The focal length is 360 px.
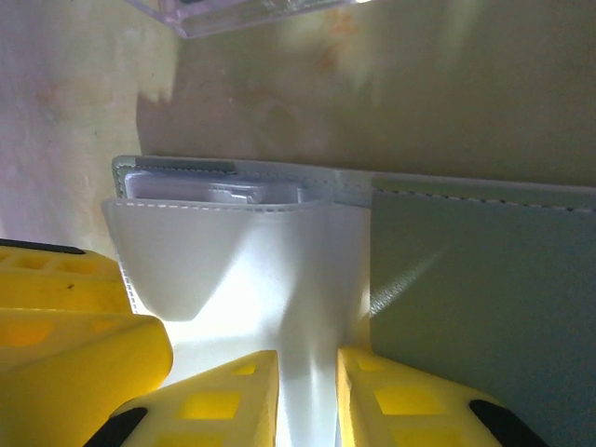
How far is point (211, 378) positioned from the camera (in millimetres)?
74

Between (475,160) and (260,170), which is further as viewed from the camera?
(260,170)

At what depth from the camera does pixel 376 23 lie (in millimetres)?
68

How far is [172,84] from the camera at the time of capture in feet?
0.36

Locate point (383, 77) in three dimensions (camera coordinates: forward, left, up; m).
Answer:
(0.071, -0.016, 0.029)

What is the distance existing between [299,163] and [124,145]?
0.08 m

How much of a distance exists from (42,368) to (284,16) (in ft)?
0.28

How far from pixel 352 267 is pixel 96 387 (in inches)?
2.32

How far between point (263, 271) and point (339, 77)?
0.05 meters

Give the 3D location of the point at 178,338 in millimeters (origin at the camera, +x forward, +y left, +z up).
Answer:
(116, 39, -37)

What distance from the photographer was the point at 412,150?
7.1 centimetres

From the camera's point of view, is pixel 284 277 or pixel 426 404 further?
pixel 284 277

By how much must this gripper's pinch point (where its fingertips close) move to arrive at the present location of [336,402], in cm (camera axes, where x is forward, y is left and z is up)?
(0.6, -0.8, -1.2)

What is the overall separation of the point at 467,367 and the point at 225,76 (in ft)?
0.29

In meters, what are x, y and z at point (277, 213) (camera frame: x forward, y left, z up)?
(0.084, 0.005, 0.002)

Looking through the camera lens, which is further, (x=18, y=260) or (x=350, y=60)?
(x=18, y=260)

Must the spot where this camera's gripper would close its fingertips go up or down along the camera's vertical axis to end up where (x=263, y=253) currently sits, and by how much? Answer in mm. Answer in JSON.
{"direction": "up", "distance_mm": 29}

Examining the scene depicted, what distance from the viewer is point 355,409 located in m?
0.07

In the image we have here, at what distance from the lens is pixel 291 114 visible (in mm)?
86

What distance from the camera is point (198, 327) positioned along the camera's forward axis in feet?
0.37

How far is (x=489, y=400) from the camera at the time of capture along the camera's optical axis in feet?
0.21

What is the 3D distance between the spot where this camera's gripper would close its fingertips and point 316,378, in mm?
7

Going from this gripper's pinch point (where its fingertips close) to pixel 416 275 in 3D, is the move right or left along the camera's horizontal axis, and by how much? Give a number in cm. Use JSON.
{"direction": "right", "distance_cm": 2.1}

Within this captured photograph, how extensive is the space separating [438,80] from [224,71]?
5.6cm

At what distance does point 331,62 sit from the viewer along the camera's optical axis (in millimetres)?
76
